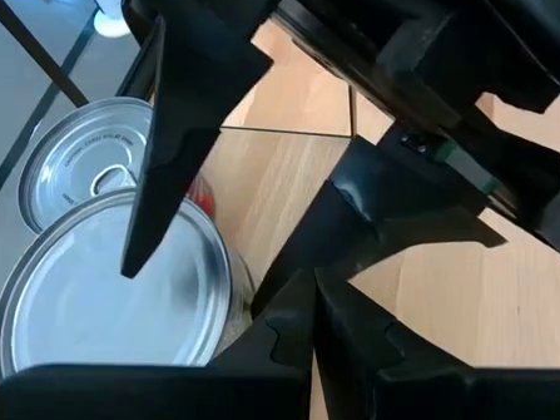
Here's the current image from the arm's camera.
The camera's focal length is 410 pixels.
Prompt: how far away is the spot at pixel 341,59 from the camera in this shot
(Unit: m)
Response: 0.108 m.

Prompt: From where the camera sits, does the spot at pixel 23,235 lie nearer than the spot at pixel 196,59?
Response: Nope.

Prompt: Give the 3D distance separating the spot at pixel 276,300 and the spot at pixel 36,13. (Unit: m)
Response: 2.702 m.

